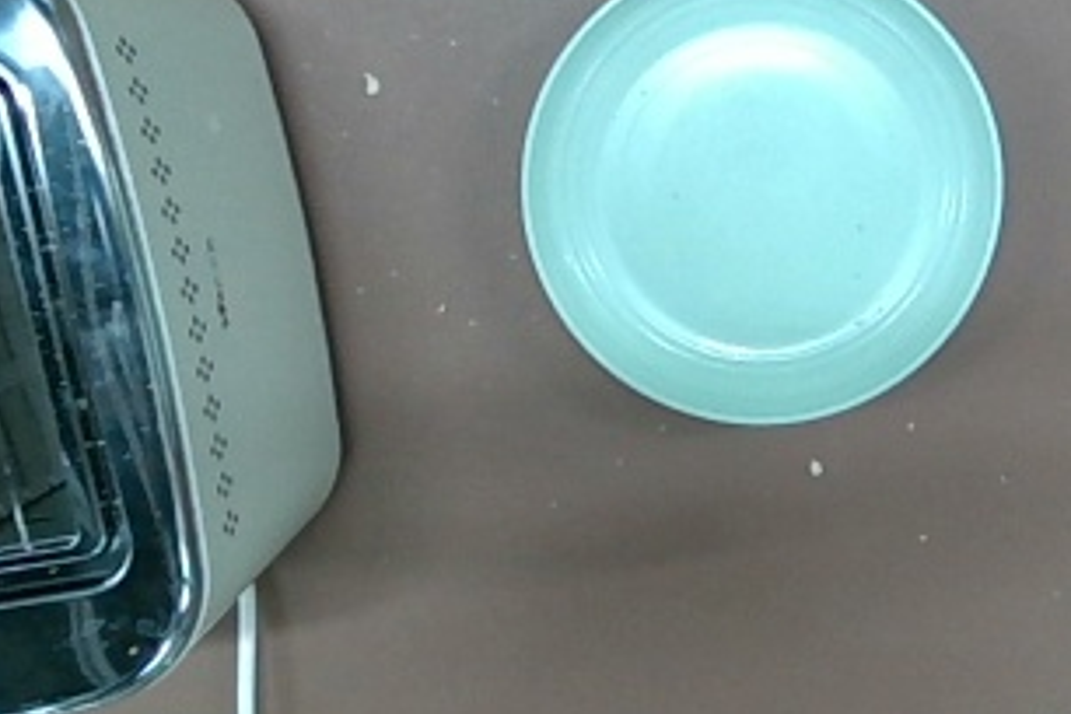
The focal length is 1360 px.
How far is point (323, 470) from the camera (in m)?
0.567
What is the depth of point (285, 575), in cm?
60.8
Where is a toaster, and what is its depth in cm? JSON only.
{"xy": [40, 138], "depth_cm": 39.9}
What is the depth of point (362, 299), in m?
0.592
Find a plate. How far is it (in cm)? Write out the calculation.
Position in the image: (764, 141)
Edge pixels: (523, 183), (1002, 183)
Apparent span = 1002 − 523 = 479 px
Real span ≈ 20.0 cm
Distance from the camera = focal length × real span ÷ apparent span = 1360 × 20.0 ÷ 479 = 56.8 cm
